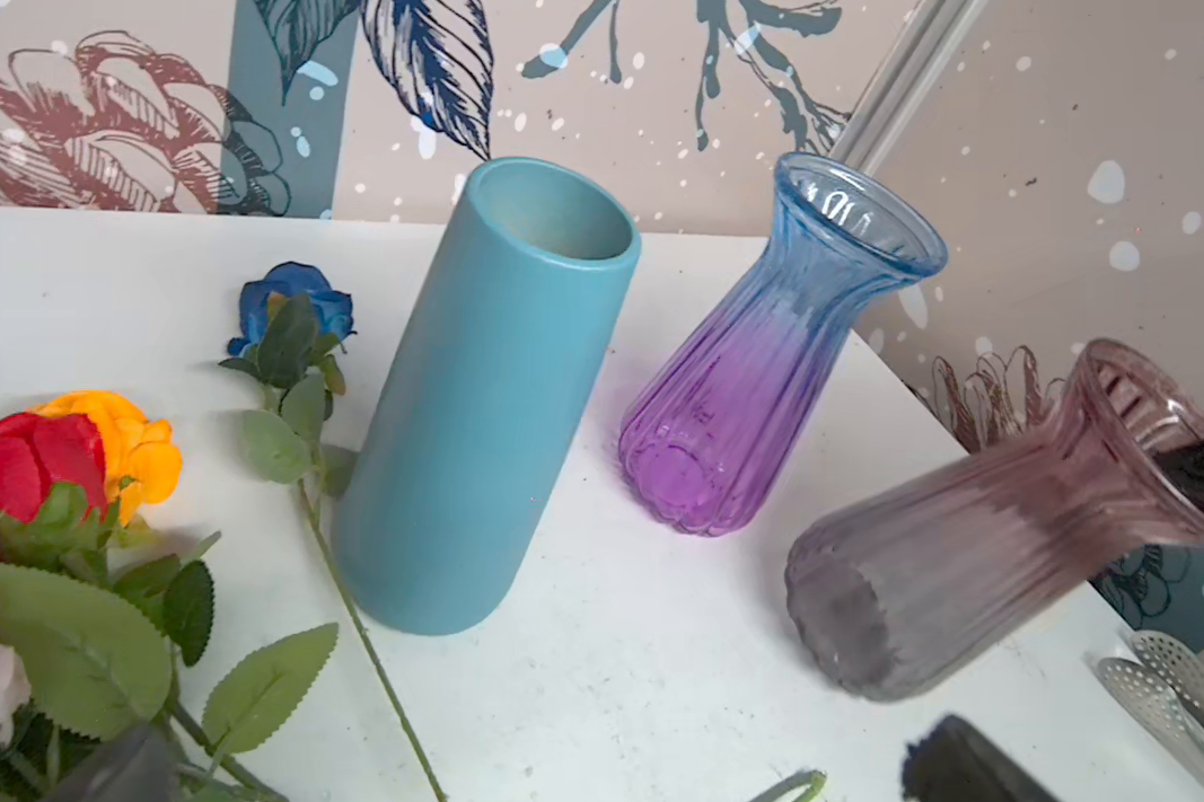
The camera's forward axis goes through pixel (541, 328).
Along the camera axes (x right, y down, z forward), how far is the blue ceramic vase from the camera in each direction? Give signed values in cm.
[-0.2, -1.8, 26.6]
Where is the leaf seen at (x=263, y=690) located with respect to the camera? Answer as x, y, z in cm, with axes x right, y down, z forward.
[-9.7, 12.2, 26.6]
